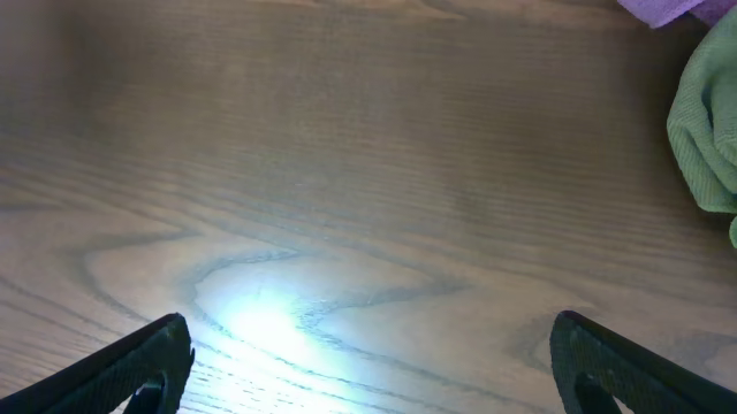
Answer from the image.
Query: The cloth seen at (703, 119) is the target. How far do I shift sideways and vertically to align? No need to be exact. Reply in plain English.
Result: 8 inches to the right and 1 inch up should do it.
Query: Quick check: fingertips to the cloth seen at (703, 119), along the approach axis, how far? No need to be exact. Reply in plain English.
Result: 6 inches or so.
